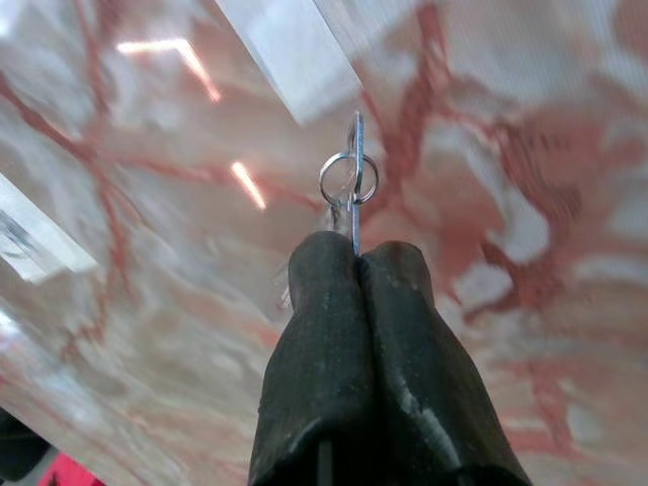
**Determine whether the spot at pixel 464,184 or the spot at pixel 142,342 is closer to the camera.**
The spot at pixel 464,184.

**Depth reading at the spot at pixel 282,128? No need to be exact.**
The spot at pixel 282,128 sits about 179 millimetres away.

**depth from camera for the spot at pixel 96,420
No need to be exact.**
The spot at pixel 96,420 sits about 473 millimetres away.

